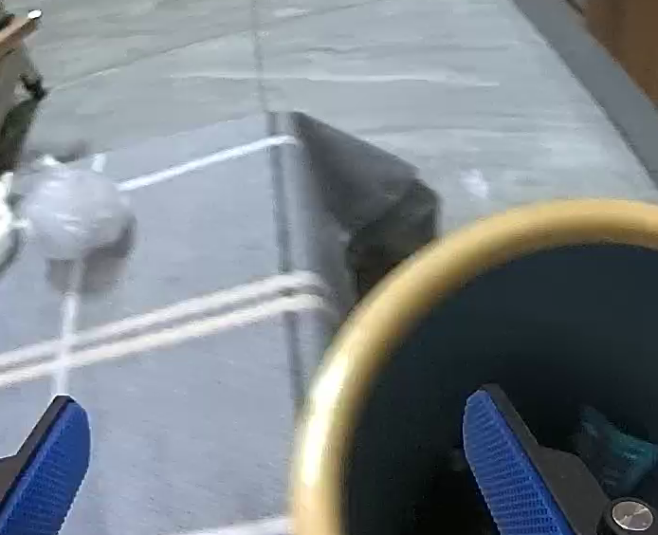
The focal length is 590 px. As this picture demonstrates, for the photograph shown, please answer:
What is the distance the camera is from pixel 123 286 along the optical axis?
1.084 ft

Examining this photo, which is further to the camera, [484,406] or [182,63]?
[182,63]

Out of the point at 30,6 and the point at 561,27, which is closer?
the point at 561,27

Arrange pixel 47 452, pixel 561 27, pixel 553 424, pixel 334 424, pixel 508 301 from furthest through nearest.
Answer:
pixel 561 27, pixel 553 424, pixel 508 301, pixel 334 424, pixel 47 452

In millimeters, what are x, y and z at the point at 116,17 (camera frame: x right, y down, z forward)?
(-450, -538, 1113)

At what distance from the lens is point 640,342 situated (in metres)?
0.30

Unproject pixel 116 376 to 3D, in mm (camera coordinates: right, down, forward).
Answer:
(-113, 59, 293)

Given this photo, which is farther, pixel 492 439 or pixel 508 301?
pixel 508 301

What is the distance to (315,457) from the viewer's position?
214 millimetres

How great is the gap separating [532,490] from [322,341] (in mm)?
207

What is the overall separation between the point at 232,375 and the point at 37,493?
7.86 inches

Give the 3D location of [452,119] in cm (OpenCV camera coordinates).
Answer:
(16.2, -18.9, 72.8)

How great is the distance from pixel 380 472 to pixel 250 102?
2.182 ft

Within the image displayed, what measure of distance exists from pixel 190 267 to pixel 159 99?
631mm

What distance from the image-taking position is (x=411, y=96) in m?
0.77

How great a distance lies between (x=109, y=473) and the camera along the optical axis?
25.7cm

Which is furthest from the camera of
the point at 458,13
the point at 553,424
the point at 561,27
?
the point at 458,13

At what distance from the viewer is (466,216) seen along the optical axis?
0.63m

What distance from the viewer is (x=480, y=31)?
2.797ft

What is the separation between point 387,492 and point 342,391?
93 millimetres

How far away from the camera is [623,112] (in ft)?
2.08

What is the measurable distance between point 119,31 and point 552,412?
3.500 feet

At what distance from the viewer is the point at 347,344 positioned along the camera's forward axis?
24.3 cm
